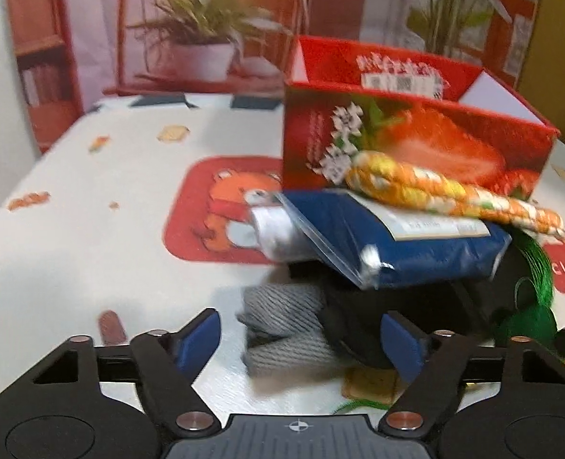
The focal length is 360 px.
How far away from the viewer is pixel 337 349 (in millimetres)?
217

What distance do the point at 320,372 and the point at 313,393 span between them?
17 millimetres

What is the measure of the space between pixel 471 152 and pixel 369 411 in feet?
0.89

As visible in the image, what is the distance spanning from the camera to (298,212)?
9.91 inches

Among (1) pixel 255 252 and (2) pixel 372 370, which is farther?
(1) pixel 255 252

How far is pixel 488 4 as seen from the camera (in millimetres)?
550

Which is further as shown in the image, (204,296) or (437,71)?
(437,71)

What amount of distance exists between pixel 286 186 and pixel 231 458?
0.35m

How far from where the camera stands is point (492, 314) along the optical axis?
0.24 metres

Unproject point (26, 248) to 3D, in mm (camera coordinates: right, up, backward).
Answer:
(-278, -20, -311)

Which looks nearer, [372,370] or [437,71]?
[372,370]

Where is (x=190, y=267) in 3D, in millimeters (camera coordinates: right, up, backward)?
(-82, -34, -311)

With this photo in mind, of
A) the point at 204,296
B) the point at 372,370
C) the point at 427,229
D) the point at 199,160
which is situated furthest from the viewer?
the point at 199,160

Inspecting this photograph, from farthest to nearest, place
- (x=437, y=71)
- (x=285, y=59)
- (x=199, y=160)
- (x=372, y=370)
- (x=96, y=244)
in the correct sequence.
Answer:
(x=285, y=59) > (x=437, y=71) > (x=199, y=160) > (x=96, y=244) > (x=372, y=370)

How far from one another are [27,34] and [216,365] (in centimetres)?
91.3

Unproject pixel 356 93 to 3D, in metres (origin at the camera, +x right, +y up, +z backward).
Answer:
(0.067, 0.125, -0.306)

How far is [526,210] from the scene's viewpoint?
0.788 ft

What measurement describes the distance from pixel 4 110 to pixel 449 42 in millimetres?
1230

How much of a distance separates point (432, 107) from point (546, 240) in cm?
23.0

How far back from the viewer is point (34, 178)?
40.7 centimetres

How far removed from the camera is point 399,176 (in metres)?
0.22

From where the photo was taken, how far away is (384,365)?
0.671 feet

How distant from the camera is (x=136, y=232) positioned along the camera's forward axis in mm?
340
